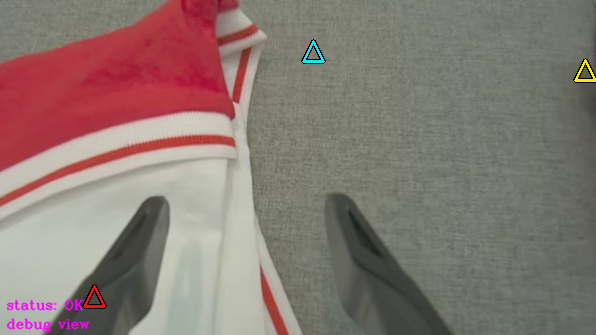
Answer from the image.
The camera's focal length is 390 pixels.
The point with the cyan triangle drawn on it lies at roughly 0.173 m from the camera.
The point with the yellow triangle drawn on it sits 0.186 m from the camera.
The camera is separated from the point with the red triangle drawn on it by 0.068 m.
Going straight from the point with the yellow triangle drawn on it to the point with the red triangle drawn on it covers 0.209 m.
